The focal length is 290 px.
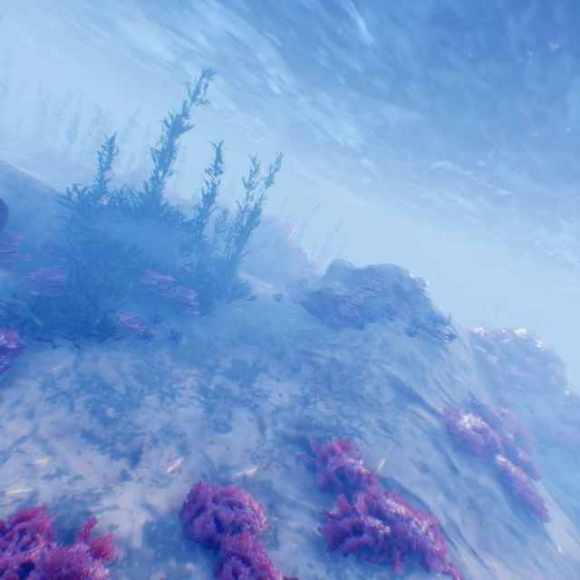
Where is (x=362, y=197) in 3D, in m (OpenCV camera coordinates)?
(11.08, -14.28, 44.59)

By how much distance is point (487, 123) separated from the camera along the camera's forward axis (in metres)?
14.1

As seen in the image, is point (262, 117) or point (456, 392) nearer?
point (456, 392)

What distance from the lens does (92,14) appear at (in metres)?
22.6

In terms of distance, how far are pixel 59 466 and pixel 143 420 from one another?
183cm

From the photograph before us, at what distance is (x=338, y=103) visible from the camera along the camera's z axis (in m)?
18.8

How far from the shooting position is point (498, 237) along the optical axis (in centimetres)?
3272

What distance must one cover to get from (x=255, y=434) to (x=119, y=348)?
4.80 m

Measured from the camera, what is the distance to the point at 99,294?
382 inches

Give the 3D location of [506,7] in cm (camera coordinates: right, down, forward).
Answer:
(635, -830, 852)

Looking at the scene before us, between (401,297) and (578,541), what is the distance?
9.80 meters

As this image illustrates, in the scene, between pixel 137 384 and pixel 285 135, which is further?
pixel 285 135

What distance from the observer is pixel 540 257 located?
3306cm

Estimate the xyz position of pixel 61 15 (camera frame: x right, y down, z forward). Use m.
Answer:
(-20.48, -24.53, 25.95)

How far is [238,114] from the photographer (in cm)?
3117

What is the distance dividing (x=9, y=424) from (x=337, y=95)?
20.9m

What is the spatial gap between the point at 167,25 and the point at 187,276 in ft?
59.6

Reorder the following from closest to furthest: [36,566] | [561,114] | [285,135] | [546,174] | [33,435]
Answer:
[36,566] → [33,435] → [561,114] → [546,174] → [285,135]

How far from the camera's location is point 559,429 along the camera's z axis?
1325cm

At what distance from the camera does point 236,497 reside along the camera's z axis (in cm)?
552

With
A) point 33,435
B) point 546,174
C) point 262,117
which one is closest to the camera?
point 33,435

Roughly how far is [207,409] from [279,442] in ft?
7.27

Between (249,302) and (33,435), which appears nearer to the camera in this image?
(33,435)
